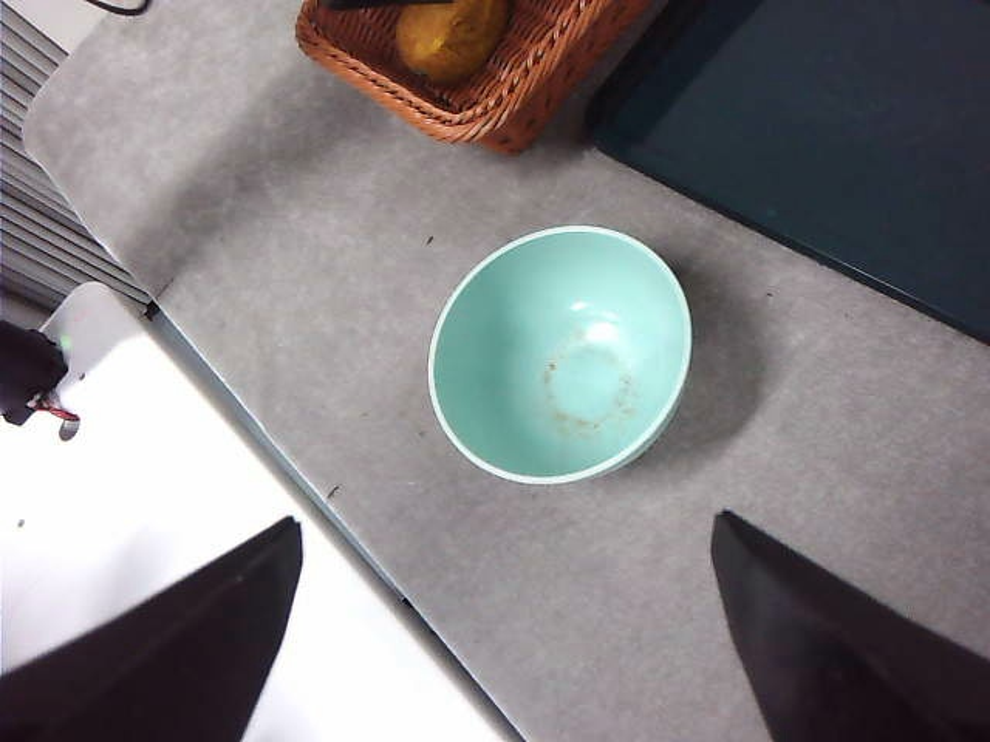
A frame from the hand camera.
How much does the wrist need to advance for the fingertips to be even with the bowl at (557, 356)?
Projected onto the approach axis, the distance from the fingertips to the bowl comes to 233 mm.
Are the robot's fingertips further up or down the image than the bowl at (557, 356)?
The robot's fingertips are further down in the image.
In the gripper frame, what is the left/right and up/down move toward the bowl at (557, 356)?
Aligning the claw with the bowl at (557, 356) in gripper coordinates takes 25 mm right and 52 mm down.
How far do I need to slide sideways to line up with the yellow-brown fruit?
The sideways correction needed to align the end effector with the yellow-brown fruit is 34 mm left.
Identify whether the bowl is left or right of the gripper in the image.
To center on the bowl, the arm must translate right.
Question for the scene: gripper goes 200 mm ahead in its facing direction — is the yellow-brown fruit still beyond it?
yep
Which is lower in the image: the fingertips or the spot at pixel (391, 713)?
The spot at pixel (391, 713) is lower in the image.
